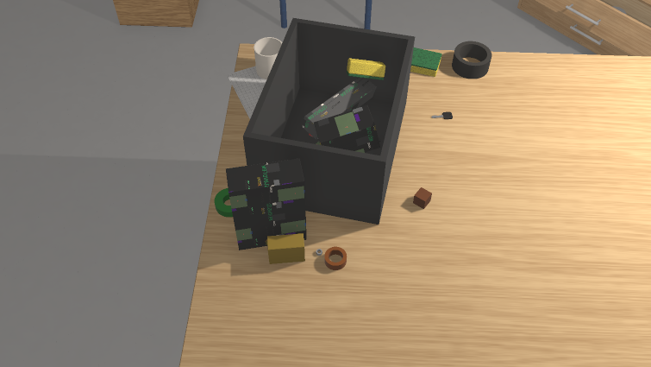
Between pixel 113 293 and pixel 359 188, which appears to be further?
pixel 113 293

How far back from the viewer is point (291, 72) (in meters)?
1.66

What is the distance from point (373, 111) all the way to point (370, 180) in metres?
0.38

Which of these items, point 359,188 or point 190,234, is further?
point 190,234

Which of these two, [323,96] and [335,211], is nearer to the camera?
[335,211]

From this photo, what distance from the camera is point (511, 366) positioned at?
1.31 m

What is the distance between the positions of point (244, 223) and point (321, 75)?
517 mm

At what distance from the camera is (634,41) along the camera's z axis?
2636 millimetres

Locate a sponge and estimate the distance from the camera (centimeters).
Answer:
[366,69], 157.9 centimeters

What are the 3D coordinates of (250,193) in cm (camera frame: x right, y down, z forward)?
(-14.8, 2.0, 132.5)

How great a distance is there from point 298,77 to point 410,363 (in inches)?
31.66

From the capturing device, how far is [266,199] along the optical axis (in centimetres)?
134.8

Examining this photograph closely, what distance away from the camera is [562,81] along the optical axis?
1810 millimetres

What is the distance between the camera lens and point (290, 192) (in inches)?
52.94

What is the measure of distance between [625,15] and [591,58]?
0.91 metres

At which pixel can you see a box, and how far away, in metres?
(341, 103), 1.564 metres

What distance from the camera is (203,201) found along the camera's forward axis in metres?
2.44

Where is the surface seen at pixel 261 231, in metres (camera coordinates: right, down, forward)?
(-0.136, 0.103, 1.434)

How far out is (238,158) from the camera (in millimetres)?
1638
